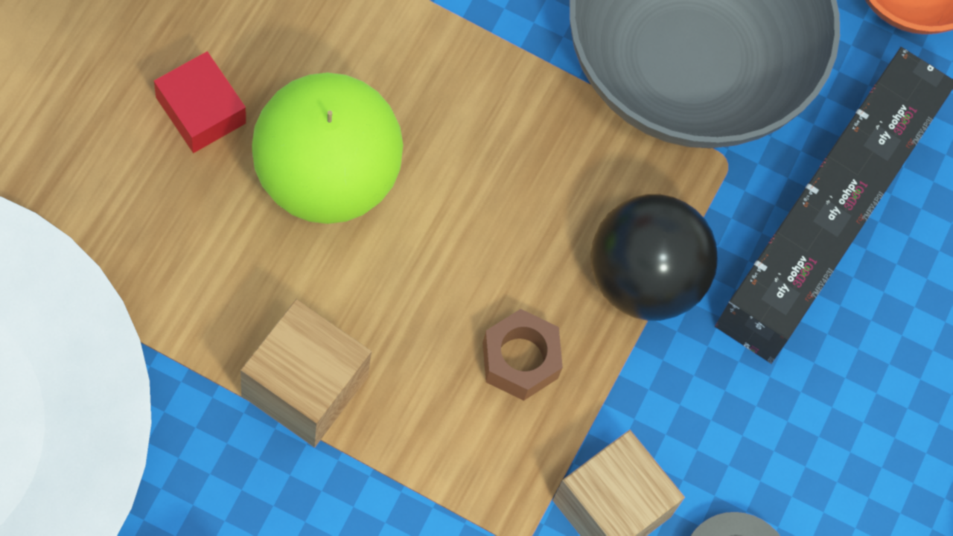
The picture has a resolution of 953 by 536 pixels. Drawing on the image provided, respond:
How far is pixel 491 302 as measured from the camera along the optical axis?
121.4cm

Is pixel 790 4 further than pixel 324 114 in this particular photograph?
Yes

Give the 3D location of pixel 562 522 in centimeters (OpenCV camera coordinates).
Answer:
(4.5, 13.2, 117.8)

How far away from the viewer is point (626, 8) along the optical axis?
1271 millimetres

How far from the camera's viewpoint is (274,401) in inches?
45.31

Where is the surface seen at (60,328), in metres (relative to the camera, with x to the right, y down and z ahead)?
(-0.215, 0.031, 1.179)

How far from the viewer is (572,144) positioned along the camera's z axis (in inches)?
49.19

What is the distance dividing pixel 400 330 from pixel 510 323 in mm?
60

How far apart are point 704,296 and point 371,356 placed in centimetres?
18.4

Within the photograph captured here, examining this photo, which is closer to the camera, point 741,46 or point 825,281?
point 825,281

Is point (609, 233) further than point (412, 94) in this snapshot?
No

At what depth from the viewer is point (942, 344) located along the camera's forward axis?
4.037ft

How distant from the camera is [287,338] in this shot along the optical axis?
1.148 meters

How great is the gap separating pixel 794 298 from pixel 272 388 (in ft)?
0.903

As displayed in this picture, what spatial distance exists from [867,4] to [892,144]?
0.372ft

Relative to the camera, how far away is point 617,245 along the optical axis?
1169 mm

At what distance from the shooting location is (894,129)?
1224mm
